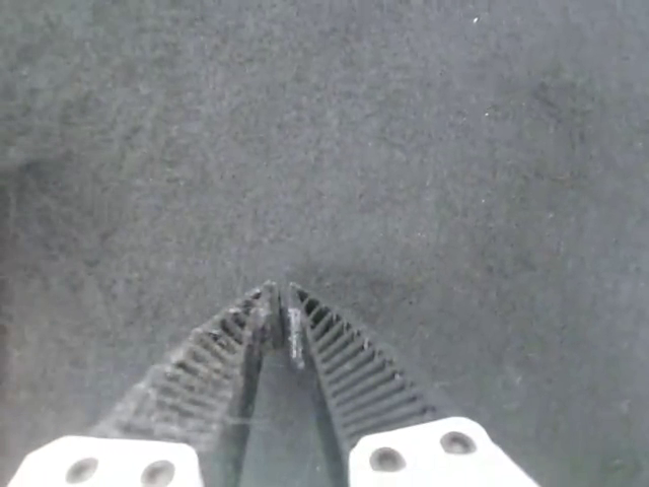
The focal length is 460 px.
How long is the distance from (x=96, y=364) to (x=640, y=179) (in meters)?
0.178

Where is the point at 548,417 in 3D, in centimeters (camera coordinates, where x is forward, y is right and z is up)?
(14.4, 7.1, -5.6)

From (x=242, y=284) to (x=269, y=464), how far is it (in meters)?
0.051

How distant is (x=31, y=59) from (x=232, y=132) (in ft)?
0.192

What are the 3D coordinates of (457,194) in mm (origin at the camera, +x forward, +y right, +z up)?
(144, 43, 13)

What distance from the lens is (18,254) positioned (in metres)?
0.125

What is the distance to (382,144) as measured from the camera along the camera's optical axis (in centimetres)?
14.2

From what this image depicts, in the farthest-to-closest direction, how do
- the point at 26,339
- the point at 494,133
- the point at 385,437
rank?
the point at 494,133
the point at 26,339
the point at 385,437

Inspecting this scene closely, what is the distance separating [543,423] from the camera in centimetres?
14.4

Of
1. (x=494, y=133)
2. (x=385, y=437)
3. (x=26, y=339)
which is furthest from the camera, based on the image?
(x=494, y=133)

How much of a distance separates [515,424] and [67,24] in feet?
0.581

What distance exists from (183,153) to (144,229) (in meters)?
0.024

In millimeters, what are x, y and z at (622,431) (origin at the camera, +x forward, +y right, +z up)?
(147, 97, -63)

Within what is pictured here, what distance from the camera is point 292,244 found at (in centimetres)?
13.6

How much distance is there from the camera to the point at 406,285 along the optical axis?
0.140 m

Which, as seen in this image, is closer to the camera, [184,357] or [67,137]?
[184,357]

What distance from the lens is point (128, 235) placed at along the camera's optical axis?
0.425 ft

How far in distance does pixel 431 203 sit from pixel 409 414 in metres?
0.075

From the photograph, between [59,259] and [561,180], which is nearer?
[59,259]

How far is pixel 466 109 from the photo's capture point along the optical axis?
0.146m

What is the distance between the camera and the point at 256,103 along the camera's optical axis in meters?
0.137

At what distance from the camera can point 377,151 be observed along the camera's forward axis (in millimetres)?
141
